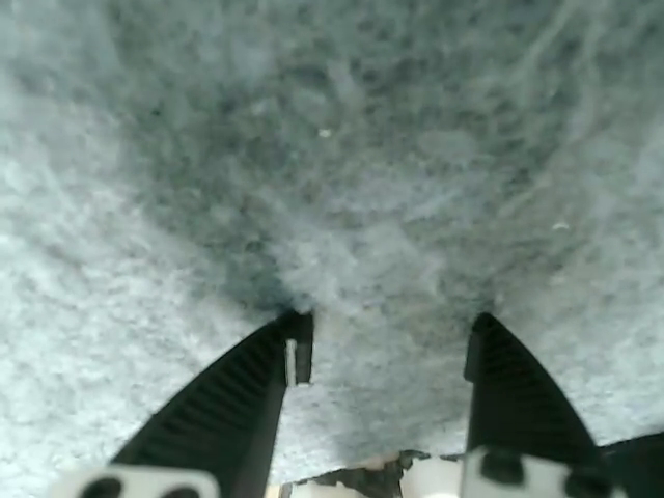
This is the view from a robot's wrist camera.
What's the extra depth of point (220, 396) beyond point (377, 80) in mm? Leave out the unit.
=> 28
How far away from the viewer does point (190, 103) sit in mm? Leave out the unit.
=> 62
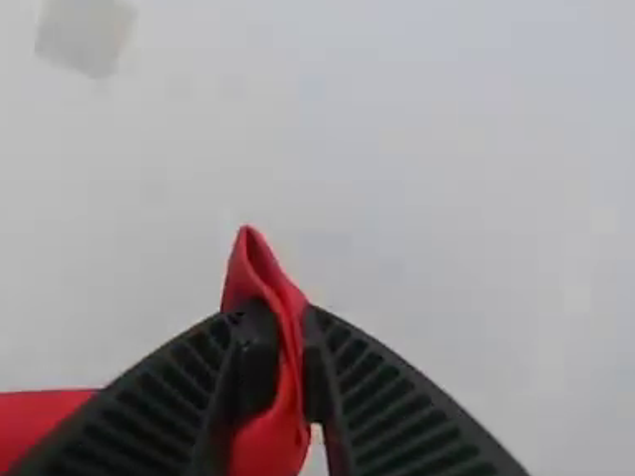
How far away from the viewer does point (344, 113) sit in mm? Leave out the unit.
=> 559
